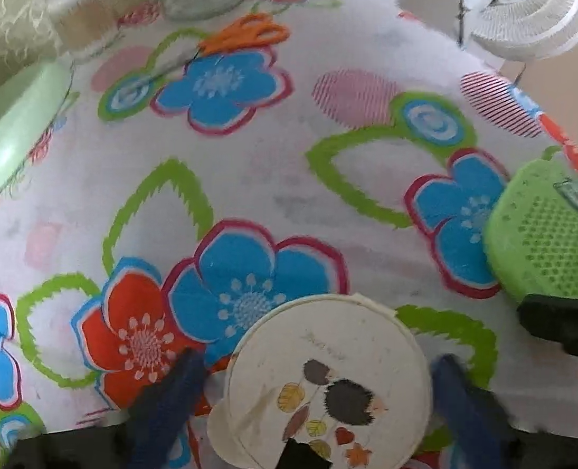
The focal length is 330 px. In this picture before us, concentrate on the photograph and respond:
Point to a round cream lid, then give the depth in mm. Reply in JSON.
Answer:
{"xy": [328, 398], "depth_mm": 98}

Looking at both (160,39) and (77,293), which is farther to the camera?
(160,39)

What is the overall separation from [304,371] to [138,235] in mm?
97

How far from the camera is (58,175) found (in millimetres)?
166

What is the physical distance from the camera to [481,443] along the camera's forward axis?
2.36 inches

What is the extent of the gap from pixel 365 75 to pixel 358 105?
3.1 centimetres

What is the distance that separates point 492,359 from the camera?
0.344ft

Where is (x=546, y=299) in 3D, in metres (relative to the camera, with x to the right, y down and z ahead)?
(0.090, 0.021, 0.086)

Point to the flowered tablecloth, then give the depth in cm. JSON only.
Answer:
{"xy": [259, 172], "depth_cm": 15.0}

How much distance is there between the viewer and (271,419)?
0.097m

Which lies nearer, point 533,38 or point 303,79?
point 303,79

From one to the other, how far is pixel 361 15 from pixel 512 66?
1.021m

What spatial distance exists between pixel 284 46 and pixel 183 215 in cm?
13.9

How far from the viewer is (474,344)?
10.8cm

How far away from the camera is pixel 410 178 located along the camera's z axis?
0.470ft

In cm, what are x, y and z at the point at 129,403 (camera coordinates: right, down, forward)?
(-6.7, 6.7, 10.8)

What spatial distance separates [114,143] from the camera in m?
0.171

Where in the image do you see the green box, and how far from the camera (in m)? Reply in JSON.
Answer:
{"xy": [550, 235], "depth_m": 0.109}

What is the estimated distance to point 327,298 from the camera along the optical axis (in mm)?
113
